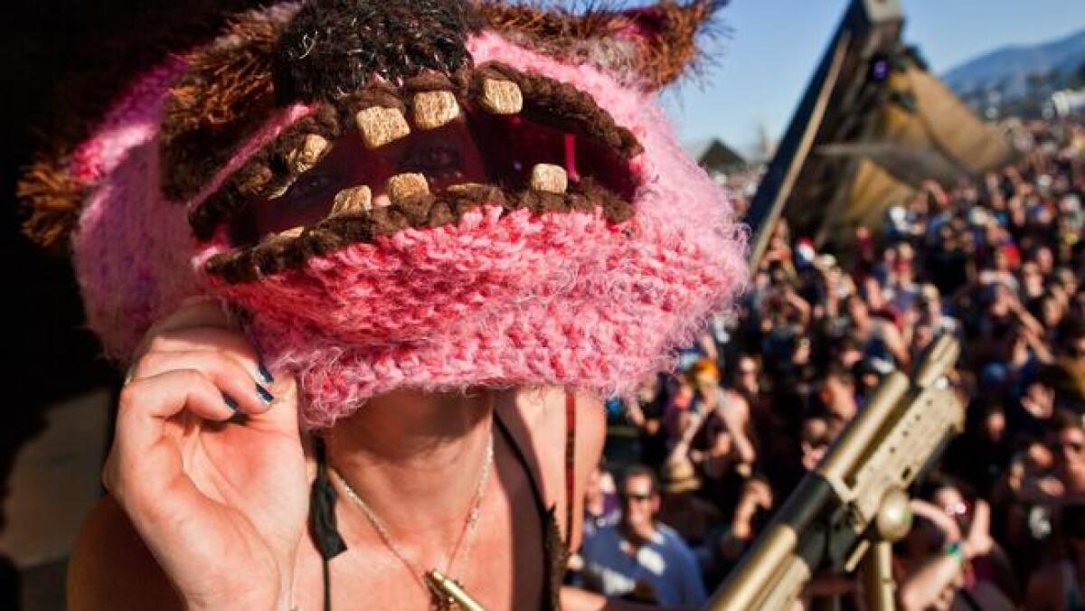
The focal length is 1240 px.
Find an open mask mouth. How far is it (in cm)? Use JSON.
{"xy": [418, 167], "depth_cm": 72.4}
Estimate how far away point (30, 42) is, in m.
0.972
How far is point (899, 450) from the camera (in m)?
1.009
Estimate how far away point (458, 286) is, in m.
0.678
